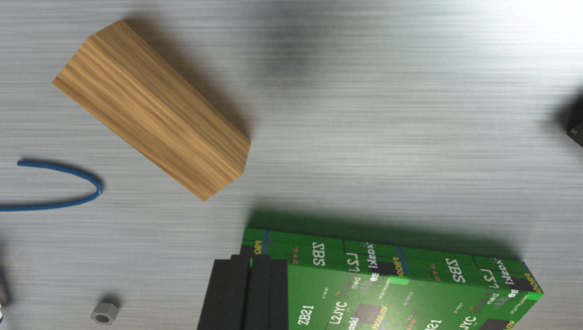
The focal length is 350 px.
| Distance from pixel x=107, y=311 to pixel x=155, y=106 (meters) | 0.20 meters |
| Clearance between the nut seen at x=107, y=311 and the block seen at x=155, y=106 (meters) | 0.16 meters |
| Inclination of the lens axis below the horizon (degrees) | 55° |
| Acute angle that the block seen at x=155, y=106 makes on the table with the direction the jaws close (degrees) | 48° |
